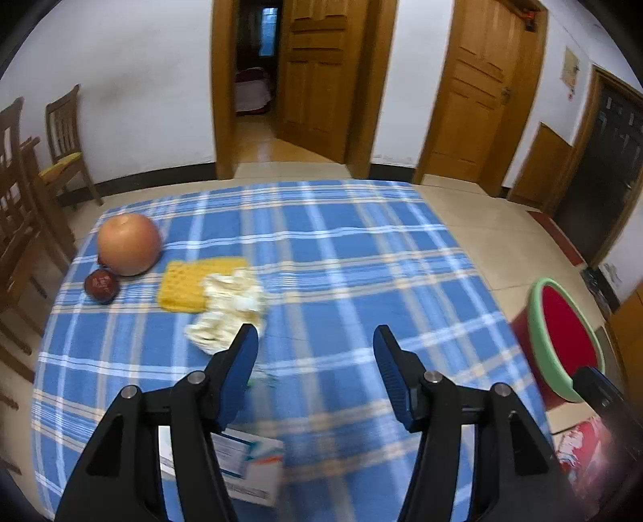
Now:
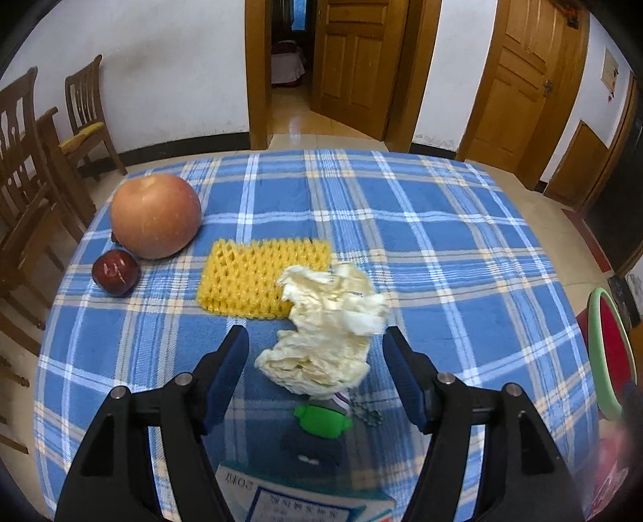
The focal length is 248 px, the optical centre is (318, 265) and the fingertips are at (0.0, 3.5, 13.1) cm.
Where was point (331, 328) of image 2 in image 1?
[230, 309]
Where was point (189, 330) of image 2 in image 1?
[152, 323]
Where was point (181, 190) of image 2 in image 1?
[147, 225]
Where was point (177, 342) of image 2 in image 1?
[144, 331]
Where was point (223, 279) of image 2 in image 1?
[174, 287]
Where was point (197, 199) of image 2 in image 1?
[159, 232]
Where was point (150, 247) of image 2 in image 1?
[126, 268]
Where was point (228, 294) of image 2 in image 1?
[178, 297]
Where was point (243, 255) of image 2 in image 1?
[189, 270]
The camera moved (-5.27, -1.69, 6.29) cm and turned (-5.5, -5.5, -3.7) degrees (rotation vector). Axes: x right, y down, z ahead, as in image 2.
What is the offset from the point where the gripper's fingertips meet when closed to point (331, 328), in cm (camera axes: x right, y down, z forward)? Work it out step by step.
In image 1: (230, 309)
Lens distortion: too large to triangulate
Depth by eye ≈ 10.5 cm
Right of the camera = (x − centre x) × depth / focal length = (331 − 318) × 10.5 / 248 = 0.6 cm
Down from the camera = (y − centre y) × depth / focal length = (328 − 265) × 10.5 / 248 = 2.7 cm
Offset = (right, down, depth) − fingertips = (0.6, 2.7, 10.5) − (0.0, 3.5, 13.1) = (0.6, -0.8, -2.6) cm
Between the fingers? maybe
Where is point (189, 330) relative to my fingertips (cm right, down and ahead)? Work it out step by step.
In image 1: (152, 323)
Lens distortion: too large to triangulate
Depth by eye ≈ 14.2 cm
Right of the camera ≈ -8.4 cm
Down from the camera ≈ 4.2 cm
Offset = (right, down, depth) − fingertips = (-8.4, 4.2, 14.2) − (0.0, 3.5, 13.1) = (-8.4, 0.7, 1.1) cm
Between the fingers? no
